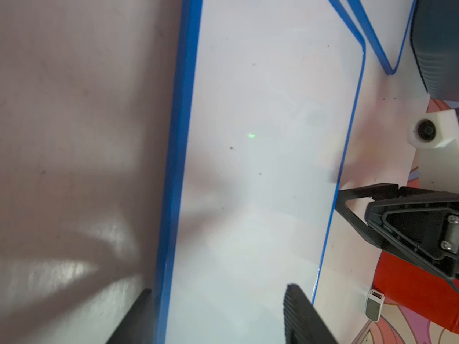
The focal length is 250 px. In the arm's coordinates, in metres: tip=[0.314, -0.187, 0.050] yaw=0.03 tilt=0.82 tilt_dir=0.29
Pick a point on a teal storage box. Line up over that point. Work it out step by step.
Teal storage box: at (456, 26)
Spot straight below the gripper: (165, 267)
Offset right in the picture ≈ 0.384 m
Offset up in the picture ≈ 0.144 m
Picture right, in the arm's axes = (cos(yaw), sin(yaw)) = (cos(0.03), sin(0.03)) = (1.000, 0.030)
Picture up, in the arm's axes = (-sin(yaw), cos(yaw)) = (-0.030, 1.000)
Move = offset right · picture right + offset up · picture up = 0.384 · (1.000, 0.030) + 0.144 · (-0.030, 1.000) = (0.380, 0.156) m
Goal = tip + move = (0.314, -0.187) + (0.380, 0.156) = (0.694, -0.031) m
Distance to move = √(0.380² + 0.156²) = 0.411 m
Lined up before moving (within 0.02 m)? 0.411 ≥ 0.02, so no
